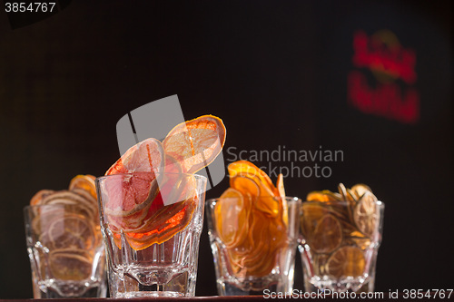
What's the z-distance of the glass rim at (x=160, y=173) from the camera?
(1) 68.0 centimeters
(2) 31.7 centimeters
Answer: 1
What's the z-distance of the clear glass at (x=152, y=232) from the camera?
(1) 16.9 centimeters
(2) 69.2 centimeters
(3) 43.3 centimeters
(4) 27.0 centimeters
Answer: 2
What's the z-distance of the glass base at (x=152, y=289) from the camera?
(1) 69.8 centimeters
(2) 103.5 centimeters
(3) 47.0 centimeters
(4) 31.7 centimeters
Answer: 1
What's the z-distance of the dried fruit chip at (x=195, y=142) from the camera?
(1) 158.2 centimeters
(2) 74.5 centimeters
Answer: 2
